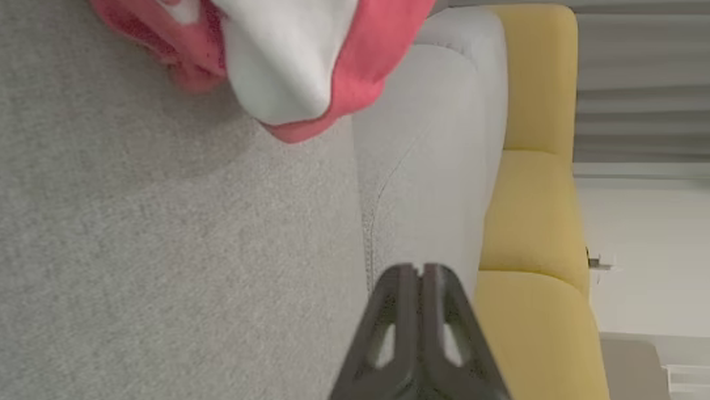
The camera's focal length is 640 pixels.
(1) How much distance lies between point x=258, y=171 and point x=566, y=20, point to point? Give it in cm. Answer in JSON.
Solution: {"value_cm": 282.0}
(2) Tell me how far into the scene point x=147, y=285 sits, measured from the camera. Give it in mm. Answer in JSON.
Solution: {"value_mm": 189}
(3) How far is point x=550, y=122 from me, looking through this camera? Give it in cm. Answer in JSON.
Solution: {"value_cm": 284.6}
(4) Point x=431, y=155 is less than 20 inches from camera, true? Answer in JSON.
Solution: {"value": false}
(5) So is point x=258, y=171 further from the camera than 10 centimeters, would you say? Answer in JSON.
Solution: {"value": true}
